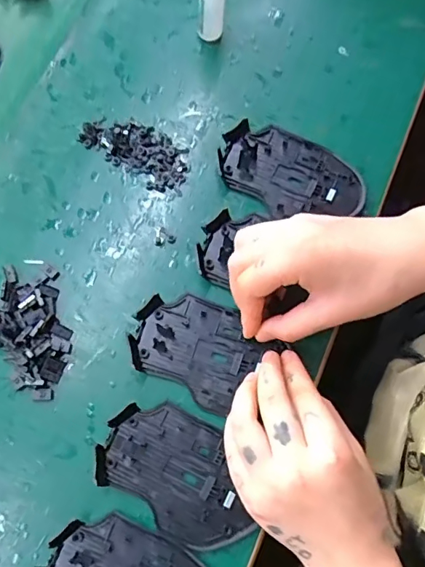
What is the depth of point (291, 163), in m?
0.361
